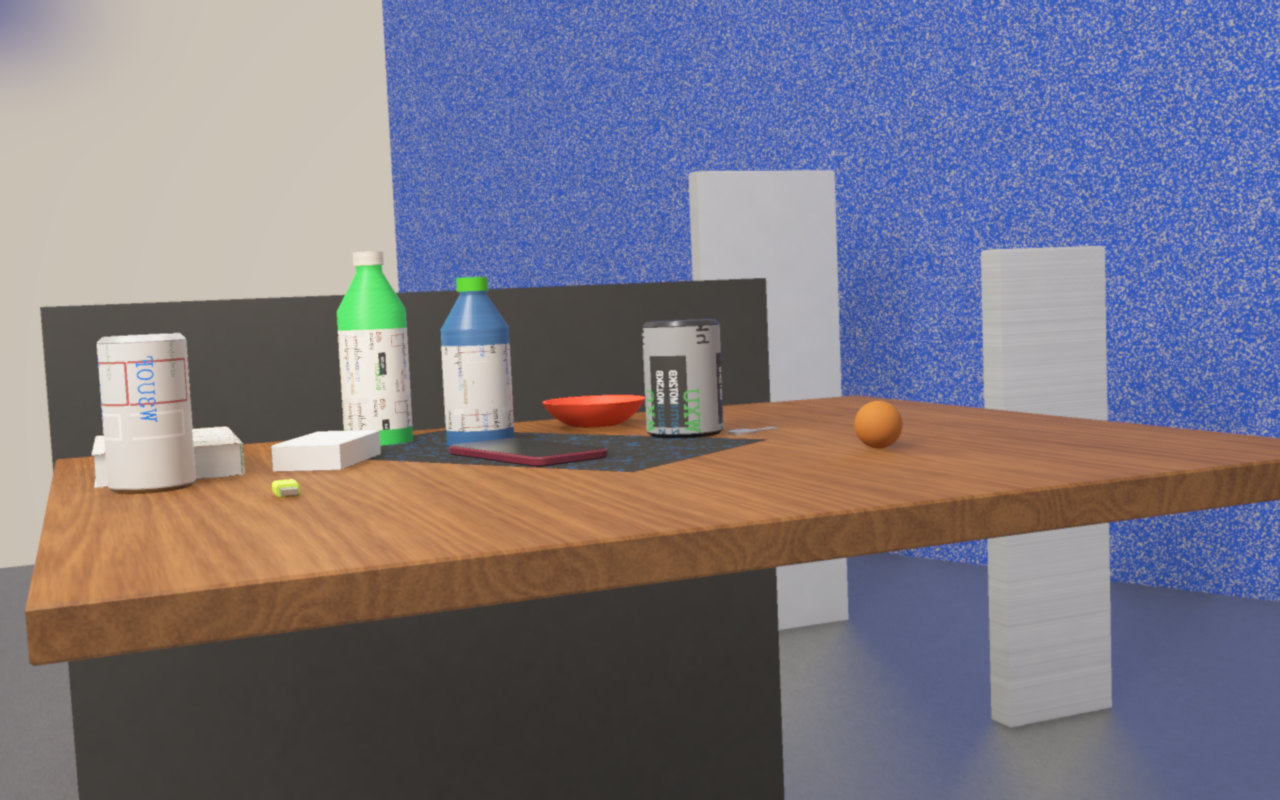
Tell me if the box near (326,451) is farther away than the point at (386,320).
no
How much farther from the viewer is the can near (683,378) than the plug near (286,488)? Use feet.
0.9 feet behind.
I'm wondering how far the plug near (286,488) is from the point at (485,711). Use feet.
The distance is about 2.8 feet.
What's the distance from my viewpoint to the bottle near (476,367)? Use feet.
4.1 feet or so.
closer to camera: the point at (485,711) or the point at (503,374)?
Going with the point at (503,374).
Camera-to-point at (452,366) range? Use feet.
4.1 feet, roughly.
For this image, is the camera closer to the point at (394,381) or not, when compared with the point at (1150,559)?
yes
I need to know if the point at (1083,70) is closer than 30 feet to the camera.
yes
